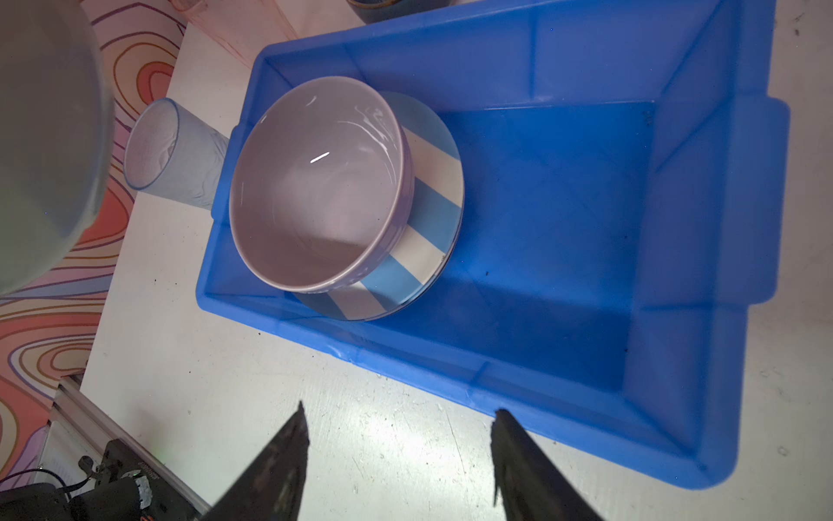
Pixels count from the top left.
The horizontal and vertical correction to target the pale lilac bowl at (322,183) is 71 mm left and 21 mm up.
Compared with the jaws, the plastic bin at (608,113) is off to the right.
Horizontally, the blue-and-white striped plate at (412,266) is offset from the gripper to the right.
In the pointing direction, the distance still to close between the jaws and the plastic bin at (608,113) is 203 mm.
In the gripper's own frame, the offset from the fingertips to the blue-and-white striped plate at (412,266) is 13 mm right, 27 mm down and 151 mm forward.
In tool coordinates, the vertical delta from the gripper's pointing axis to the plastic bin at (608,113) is 80 mm up.
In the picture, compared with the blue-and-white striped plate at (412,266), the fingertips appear lower.
